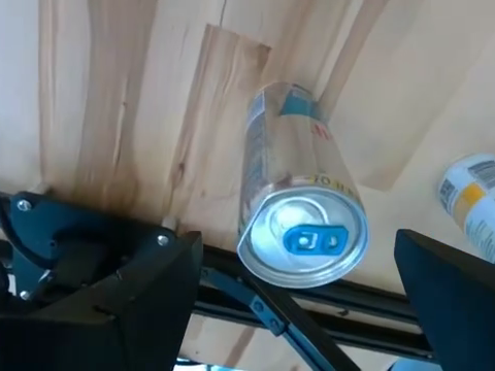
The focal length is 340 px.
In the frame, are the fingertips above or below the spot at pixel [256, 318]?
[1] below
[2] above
2
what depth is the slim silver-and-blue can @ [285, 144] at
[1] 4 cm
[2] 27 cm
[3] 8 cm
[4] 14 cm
4
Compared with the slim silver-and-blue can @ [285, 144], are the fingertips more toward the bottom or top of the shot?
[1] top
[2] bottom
2
